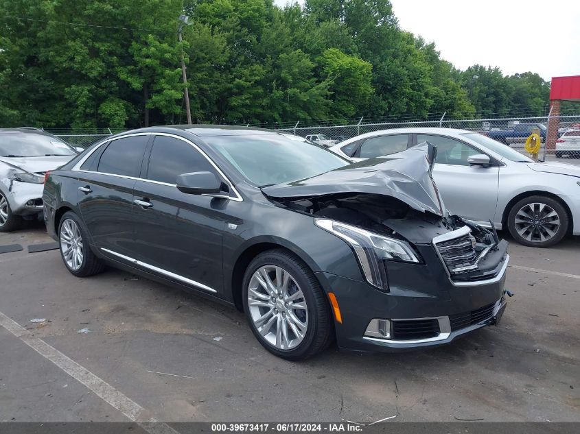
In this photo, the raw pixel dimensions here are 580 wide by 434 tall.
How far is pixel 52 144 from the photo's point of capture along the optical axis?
872cm

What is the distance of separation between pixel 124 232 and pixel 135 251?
0.22m

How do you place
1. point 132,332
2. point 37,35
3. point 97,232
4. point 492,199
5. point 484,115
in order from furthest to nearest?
point 484,115
point 37,35
point 492,199
point 97,232
point 132,332

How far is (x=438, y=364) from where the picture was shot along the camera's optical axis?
3172 mm

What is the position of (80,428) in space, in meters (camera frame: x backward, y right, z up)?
(-2.55, -1.12, -1.14)

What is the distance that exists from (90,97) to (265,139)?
1151 inches

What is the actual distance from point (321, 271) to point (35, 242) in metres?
5.60

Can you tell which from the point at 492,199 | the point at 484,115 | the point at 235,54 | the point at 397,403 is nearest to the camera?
the point at 397,403

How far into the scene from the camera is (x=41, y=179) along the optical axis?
7.37 meters

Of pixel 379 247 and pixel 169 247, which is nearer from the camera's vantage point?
pixel 379 247

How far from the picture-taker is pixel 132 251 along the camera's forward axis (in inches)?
168

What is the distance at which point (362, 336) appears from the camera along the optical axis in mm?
2865

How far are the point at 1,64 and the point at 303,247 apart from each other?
110 ft

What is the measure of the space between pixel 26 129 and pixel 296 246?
8.06 m

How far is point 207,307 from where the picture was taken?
13.9 ft

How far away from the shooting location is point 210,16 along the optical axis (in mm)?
39188

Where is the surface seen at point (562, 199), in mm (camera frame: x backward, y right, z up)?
(-6012, 3451, 226)

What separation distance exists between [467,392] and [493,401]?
0.15 metres

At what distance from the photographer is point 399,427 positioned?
2.53 meters

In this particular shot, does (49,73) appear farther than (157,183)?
Yes

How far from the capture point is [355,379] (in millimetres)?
2998

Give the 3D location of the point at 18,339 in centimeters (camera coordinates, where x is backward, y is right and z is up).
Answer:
(-365, -209, -94)
